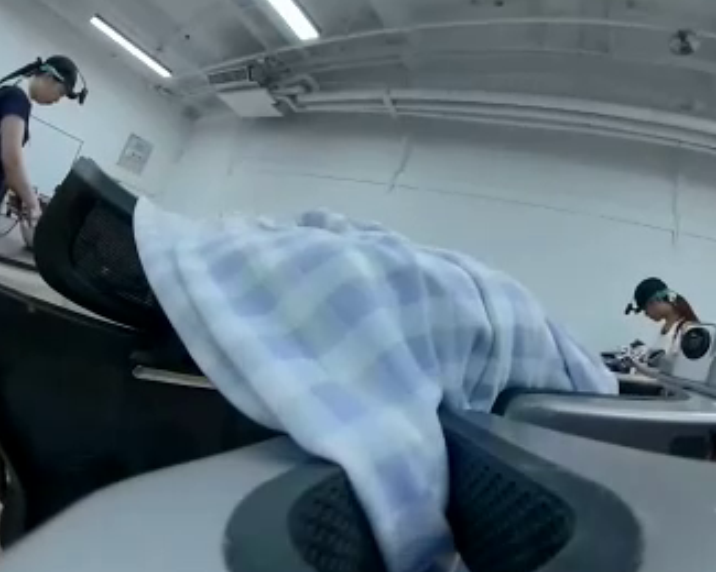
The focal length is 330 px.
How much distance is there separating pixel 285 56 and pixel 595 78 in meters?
3.192

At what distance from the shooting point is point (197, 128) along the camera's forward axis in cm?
501.8

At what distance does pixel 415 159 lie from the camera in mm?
2917

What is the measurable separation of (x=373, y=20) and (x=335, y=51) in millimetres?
558

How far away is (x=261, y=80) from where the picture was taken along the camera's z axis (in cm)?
332.9

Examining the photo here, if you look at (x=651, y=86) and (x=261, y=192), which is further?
(x=261, y=192)

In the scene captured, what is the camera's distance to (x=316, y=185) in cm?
342.2

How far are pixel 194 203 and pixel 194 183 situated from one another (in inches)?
14.64

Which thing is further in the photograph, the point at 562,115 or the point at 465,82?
the point at 465,82

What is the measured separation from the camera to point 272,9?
2.622m

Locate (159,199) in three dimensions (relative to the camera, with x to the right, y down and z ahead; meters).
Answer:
(-3.215, -1.318, 4.978)

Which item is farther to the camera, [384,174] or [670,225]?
[384,174]

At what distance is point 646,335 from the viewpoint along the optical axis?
175.7 centimetres

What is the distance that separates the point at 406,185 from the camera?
114.10 inches

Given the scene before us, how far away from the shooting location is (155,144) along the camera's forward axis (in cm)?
462.4

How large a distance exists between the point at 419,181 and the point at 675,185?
216.7 cm

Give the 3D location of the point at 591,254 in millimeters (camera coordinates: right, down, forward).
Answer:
(1688, -208, 2036)

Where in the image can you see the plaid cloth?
(353, 353)
